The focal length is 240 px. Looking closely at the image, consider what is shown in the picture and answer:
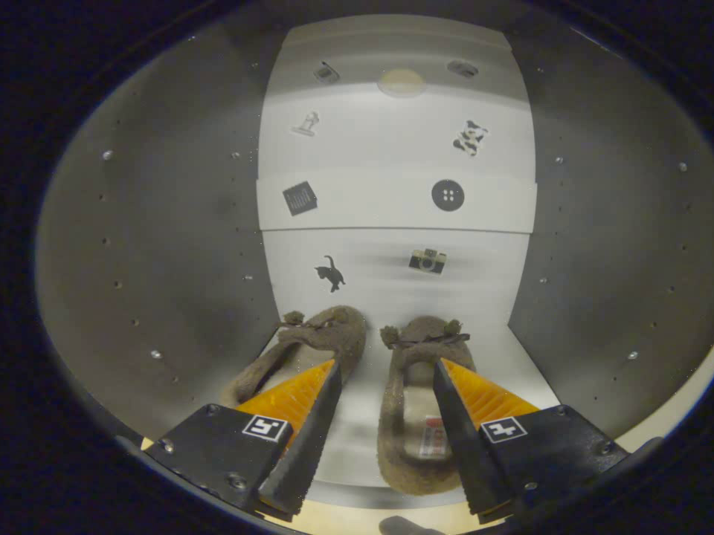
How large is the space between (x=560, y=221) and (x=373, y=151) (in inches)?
8.72

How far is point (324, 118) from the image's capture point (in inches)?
8.81

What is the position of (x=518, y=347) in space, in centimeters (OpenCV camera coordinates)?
(20.8, 12.2, 24.6)

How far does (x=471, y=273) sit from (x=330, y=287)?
0.176 meters

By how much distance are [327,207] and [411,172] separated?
0.103 meters

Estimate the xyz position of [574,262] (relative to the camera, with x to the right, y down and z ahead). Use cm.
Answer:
(20.6, -0.6, 15.8)

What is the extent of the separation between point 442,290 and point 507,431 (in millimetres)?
236

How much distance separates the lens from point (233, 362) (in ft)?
0.678

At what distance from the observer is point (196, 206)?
165mm

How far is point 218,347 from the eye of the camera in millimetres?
189

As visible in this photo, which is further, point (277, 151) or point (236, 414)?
point (277, 151)

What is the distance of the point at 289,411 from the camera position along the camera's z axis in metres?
0.090

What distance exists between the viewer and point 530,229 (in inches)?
9.27

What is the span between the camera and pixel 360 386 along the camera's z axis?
203 mm

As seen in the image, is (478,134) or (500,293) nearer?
(478,134)

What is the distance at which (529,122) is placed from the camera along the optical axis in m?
0.183

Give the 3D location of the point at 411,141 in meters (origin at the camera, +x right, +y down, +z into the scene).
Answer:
(0.055, -0.159, 0.223)

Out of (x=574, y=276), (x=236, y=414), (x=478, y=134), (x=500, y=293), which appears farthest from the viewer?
(x=500, y=293)

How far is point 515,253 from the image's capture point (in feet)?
0.826

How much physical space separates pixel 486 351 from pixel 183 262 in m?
0.345

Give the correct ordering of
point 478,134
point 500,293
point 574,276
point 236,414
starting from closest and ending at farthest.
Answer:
1. point 236,414
2. point 574,276
3. point 478,134
4. point 500,293

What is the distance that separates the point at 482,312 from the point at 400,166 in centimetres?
23.7
